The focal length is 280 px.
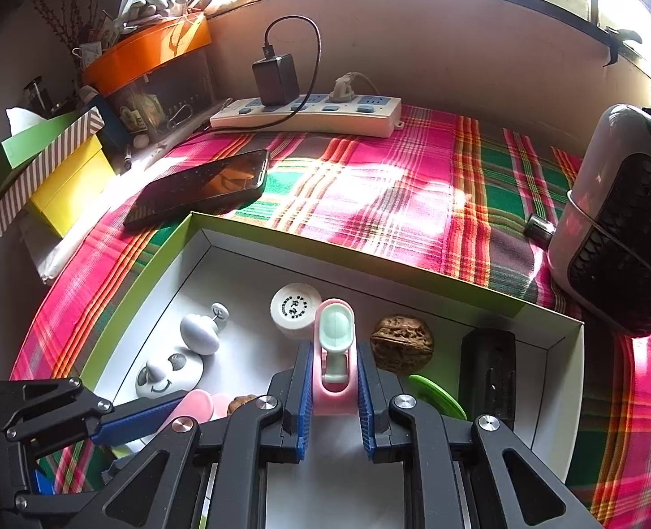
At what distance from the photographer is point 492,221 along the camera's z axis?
0.593 feet

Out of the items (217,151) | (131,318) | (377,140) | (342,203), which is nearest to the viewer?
(131,318)

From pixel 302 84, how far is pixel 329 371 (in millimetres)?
467

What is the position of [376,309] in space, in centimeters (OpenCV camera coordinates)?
(2.8, 2.4, 14.6)

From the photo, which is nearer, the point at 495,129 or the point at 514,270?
the point at 514,270

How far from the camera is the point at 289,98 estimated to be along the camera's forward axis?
0.307 m

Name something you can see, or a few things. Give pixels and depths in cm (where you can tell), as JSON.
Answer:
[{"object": "small heater", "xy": [625, 221]}, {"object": "green-rimmed white box", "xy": [378, 277], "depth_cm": 13.5}, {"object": "black block", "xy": [488, 373], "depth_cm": 9.7}]

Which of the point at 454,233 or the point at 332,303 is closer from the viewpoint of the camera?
the point at 332,303

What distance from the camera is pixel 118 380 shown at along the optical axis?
0.130m

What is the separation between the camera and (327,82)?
392 mm

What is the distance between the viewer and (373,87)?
33.2 cm

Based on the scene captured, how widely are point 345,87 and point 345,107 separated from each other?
0.036 m

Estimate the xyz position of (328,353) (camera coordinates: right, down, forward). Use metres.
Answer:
(0.001, 0.036, 0.107)

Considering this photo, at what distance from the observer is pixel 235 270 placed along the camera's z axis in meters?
0.177

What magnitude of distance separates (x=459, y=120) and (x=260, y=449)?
15.18 inches

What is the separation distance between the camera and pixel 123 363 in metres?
0.135

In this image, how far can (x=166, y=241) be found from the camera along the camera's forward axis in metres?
0.155

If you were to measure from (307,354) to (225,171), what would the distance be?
20.9 centimetres
